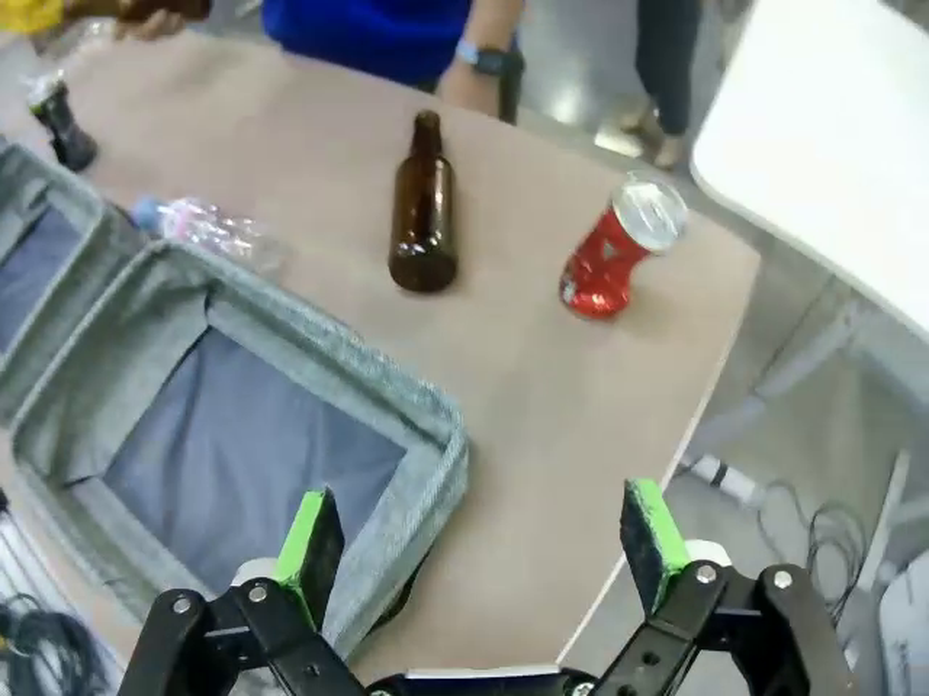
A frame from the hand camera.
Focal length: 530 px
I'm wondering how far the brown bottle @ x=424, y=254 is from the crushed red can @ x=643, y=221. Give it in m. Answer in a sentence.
The crushed red can @ x=643, y=221 and the brown bottle @ x=424, y=254 sit about 0.158 m from each other.
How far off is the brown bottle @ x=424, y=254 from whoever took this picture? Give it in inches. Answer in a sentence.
From the viewpoint of this photo, the brown bottle @ x=424, y=254 is 14.8 in away.
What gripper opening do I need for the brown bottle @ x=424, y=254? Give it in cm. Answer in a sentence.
Width-wise, the brown bottle @ x=424, y=254 comes in at 4.5 cm.
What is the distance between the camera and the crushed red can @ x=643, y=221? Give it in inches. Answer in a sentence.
The range from the camera to the crushed red can @ x=643, y=221 is 11.8 in.
